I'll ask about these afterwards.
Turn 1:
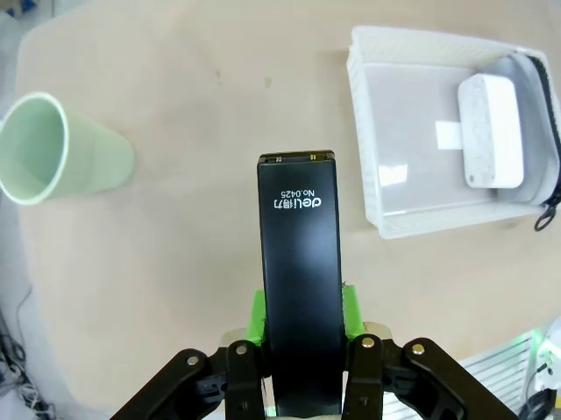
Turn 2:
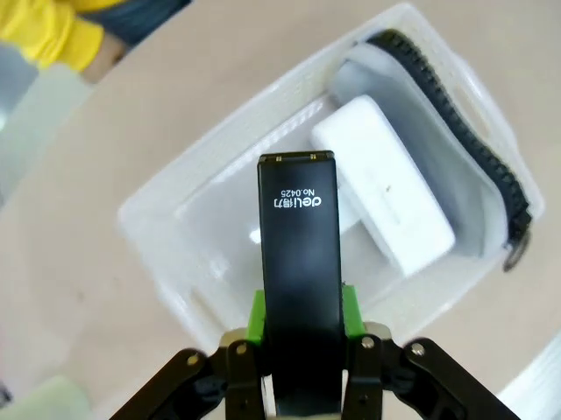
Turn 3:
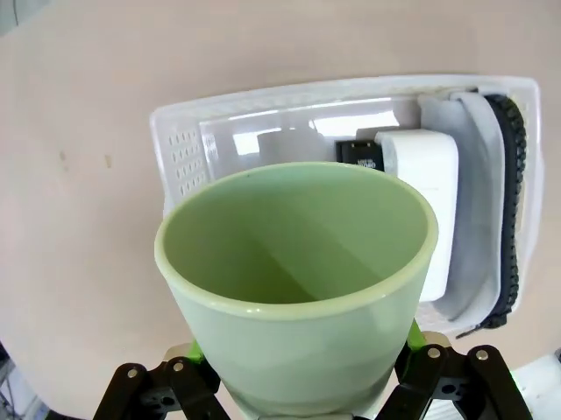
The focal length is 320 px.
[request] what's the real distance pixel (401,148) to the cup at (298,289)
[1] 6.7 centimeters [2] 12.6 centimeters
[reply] [2]
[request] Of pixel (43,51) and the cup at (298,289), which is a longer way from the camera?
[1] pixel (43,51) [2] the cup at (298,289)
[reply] [1]
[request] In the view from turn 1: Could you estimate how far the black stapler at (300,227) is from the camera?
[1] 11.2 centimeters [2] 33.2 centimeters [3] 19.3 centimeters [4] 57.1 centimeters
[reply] [1]
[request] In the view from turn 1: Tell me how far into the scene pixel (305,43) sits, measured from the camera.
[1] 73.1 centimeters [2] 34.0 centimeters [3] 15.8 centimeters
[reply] [2]
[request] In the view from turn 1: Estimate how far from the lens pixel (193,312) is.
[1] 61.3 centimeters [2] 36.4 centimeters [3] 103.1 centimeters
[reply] [2]
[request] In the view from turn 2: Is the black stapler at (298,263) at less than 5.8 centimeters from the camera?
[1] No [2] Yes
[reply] [1]
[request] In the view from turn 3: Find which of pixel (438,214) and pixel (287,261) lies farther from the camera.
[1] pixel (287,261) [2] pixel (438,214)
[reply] [2]
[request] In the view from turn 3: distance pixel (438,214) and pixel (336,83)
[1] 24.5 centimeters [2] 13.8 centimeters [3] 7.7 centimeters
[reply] [2]
